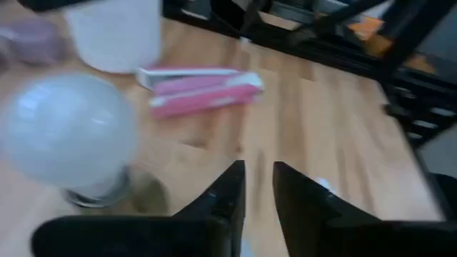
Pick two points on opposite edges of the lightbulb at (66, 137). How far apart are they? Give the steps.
Actual span ≈ 5.8 cm
Endpoints: (51, 183), (89, 74)
Span in pixels = √((89 − 51)² + (183 − 74)²) = 115 px
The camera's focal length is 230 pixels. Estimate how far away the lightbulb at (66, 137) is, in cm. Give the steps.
Depth = focal length × actual span / span in pixels = 230 × 5.8 / 115 = 11.6 cm
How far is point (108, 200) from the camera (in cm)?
15.0
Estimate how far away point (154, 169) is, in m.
0.26
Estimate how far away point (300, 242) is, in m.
0.07
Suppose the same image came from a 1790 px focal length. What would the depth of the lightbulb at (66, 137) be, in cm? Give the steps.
Depth = focal length × actual span / span in pixels = 1790 × 5.8 / 115 = 90.3 cm
